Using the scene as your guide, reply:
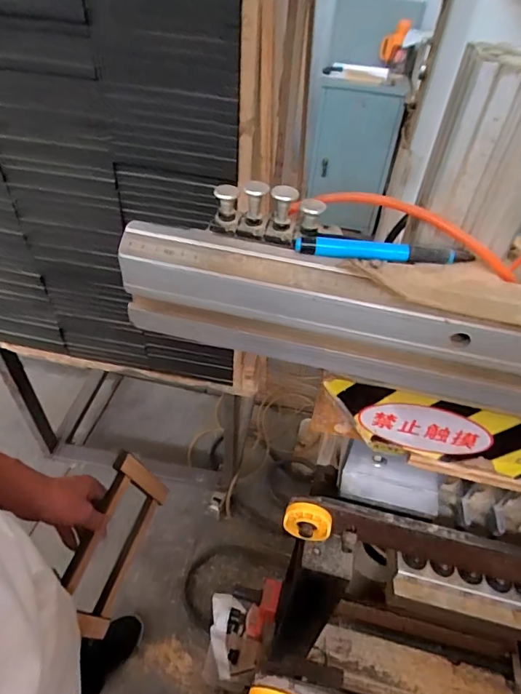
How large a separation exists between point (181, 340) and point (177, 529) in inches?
34.15

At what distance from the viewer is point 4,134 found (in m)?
0.68

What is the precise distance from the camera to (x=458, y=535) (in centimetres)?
43.8

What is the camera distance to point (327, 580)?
0.49 meters

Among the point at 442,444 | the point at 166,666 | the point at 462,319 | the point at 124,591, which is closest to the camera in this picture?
the point at 462,319

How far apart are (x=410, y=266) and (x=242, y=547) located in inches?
52.53

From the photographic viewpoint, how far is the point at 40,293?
0.89 meters

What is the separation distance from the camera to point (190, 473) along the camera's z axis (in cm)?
144.2

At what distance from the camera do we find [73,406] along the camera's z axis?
1.82 metres

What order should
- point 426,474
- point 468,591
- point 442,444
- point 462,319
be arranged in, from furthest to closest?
point 468,591
point 426,474
point 442,444
point 462,319

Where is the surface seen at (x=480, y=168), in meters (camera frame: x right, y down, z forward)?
(0.140, -0.114, 0.284)

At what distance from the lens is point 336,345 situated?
1.091 ft

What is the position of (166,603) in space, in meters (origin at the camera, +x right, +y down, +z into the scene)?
(-0.273, 0.748, 1.302)

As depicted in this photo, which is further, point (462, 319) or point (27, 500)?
point (27, 500)

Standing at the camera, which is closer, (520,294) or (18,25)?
(520,294)

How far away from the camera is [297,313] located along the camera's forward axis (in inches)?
12.62

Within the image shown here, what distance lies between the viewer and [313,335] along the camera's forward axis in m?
0.33

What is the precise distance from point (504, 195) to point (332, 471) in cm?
37.0

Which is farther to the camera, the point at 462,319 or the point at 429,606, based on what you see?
the point at 429,606

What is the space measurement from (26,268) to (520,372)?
847mm

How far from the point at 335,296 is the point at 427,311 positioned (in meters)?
0.06

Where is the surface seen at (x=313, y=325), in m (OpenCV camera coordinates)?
(0.039, -0.016, 0.325)

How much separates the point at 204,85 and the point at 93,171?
8.93 inches
